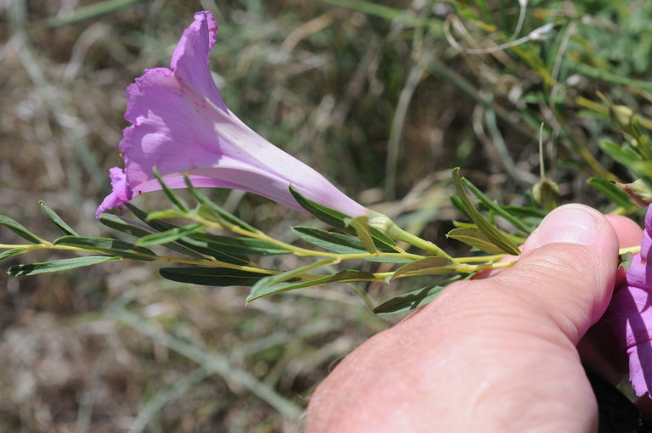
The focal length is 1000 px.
The flower corolla tube near 205,137 width (centimetres)?
Answer:
5.5 cm
From this photo, how wide is the narrow green leaf near 188,240 (centimetres)?
Answer:
0.4 cm
Now find how far the narrow green leaf near 188,240 is from the flower corolla tube near 205,137. Measure in centimetres.
Answer:
3.1 cm
Looking at this picture, how long is the narrow green leaf near 188,240 (centimetres)?
Answer:
3.3 cm
